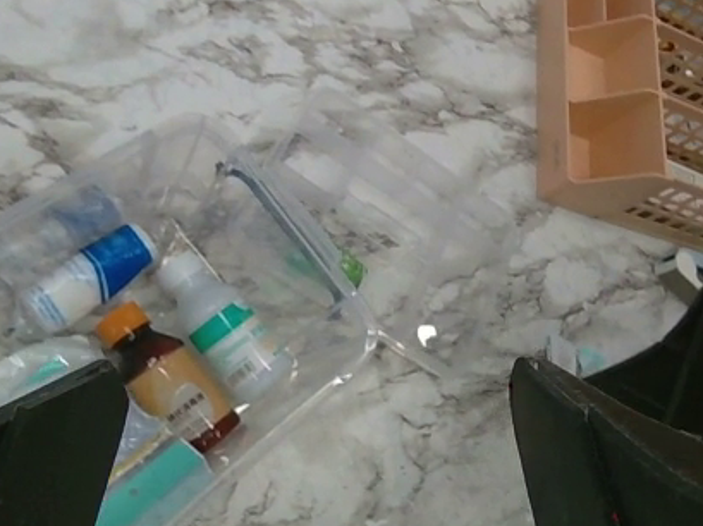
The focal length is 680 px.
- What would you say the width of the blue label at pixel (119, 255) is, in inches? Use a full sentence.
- Side to side, the width of the blue label at pixel (119, 255) is about 1.4 in.
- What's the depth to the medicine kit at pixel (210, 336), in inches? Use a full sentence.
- The camera sees the medicine kit at pixel (210, 336) at a depth of 16.2 in.
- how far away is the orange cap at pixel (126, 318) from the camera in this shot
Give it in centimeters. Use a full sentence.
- The orange cap at pixel (126, 318) has a depth from the camera of 39.7 cm.
